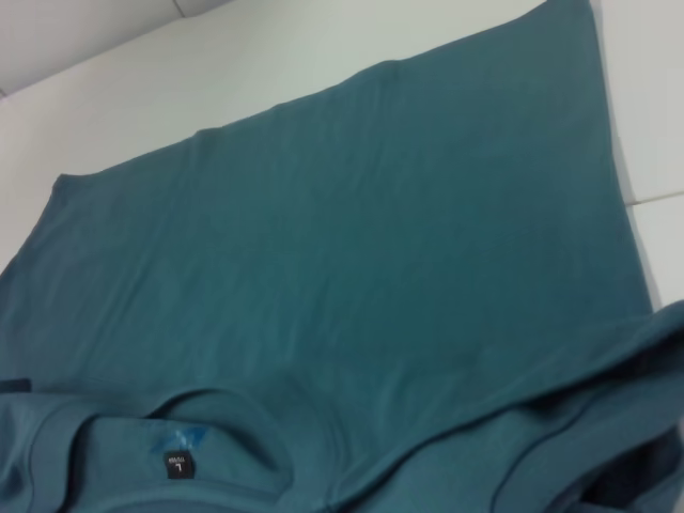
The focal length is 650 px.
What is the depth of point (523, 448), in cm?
26.4
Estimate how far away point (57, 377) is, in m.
0.457
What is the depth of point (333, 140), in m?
0.521
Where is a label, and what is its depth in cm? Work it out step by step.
Location: (180, 465)
Edge pixels: (179, 450), (179, 478)
Size in pixels = 478 - 450 = 28 px
True size: about 1.4 cm
Distance from the camera = focal length * true size / size in pixels = 650 * 1.4 / 28 = 32.5 cm
